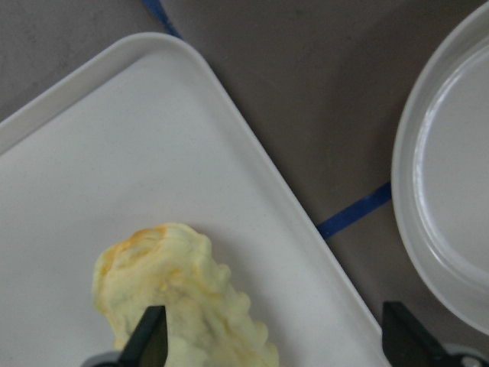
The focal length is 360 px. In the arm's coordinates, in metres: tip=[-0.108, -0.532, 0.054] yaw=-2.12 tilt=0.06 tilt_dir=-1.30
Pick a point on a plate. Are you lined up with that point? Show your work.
Plate: at (440, 164)
Spot straight below the gripper: (262, 274)
Error right in the image ≈ 0.102 m
Error up in the image ≈ 0.063 m
Image right, in the arm's axes = (cos(yaw), sin(yaw)) = (cos(-2.12), sin(-2.12)) = (-0.522, -0.853)
Image up, in the arm's axes = (-sin(yaw), cos(yaw)) = (0.853, -0.522)
Move = error right · image right + error up · image up = 0.102 · (-0.522, -0.853) + 0.063 · (0.853, -0.522) = (0.000, -0.120) m
New position = tip + move = (-0.108, -0.532) + (0.000, -0.120) = (-0.108, -0.652) m
Distance to move = √(0.000² + (-0.120)²) = 0.120 m
Lined up (within 0.02 m)? 0.120 ≥ 0.02, so no
